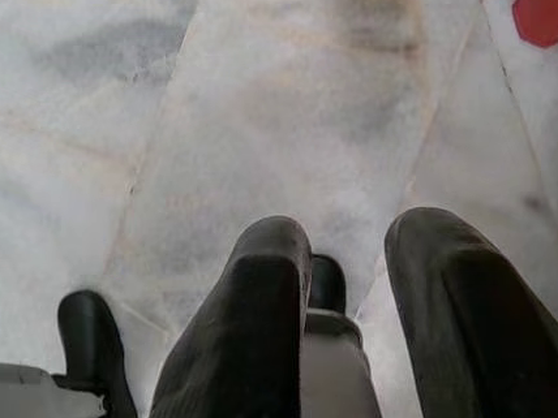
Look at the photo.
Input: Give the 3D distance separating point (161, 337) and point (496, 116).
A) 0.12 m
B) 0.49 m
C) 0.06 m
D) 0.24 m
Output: B
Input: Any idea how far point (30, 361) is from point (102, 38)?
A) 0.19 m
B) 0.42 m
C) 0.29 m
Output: B
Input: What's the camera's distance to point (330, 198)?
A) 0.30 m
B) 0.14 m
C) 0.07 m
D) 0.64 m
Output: D
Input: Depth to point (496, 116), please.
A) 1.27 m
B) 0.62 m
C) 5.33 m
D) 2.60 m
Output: B
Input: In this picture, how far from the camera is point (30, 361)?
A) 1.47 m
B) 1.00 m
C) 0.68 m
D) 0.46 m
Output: C
